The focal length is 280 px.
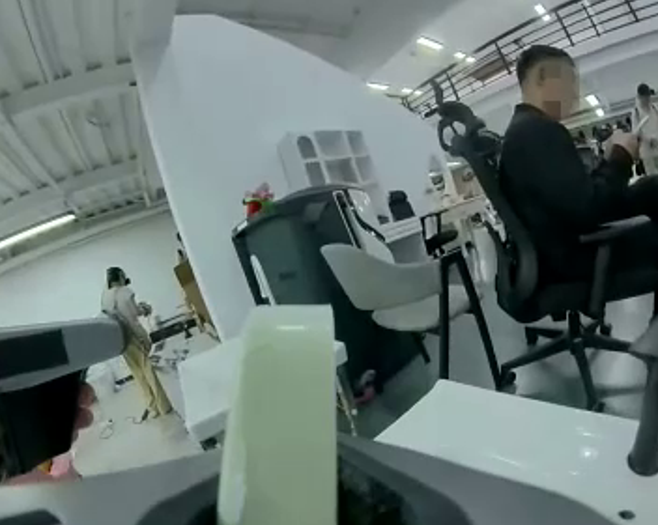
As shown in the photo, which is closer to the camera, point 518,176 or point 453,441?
point 453,441

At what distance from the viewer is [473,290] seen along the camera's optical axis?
0.954 m

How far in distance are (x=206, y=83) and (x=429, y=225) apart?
115.38 inches

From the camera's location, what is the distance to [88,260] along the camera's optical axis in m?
3.441

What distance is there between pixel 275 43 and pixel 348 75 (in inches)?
40.58

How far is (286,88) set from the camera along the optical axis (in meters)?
2.901

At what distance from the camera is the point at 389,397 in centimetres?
126.9

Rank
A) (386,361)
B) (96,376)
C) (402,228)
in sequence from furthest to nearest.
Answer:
(96,376) → (402,228) → (386,361)

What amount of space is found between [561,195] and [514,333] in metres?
1.051

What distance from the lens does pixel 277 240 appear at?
4.370 ft

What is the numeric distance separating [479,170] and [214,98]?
2.555 meters

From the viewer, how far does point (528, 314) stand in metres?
0.890

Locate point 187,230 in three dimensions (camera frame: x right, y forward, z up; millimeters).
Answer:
(-767, 1442, 187)

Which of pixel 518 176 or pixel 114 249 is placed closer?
pixel 518 176

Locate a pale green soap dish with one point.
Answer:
[277,471]

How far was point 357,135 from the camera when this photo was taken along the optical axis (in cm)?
311.4

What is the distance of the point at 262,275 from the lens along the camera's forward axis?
948mm

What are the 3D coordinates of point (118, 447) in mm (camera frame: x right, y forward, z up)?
(-1932, 1857, -1652)
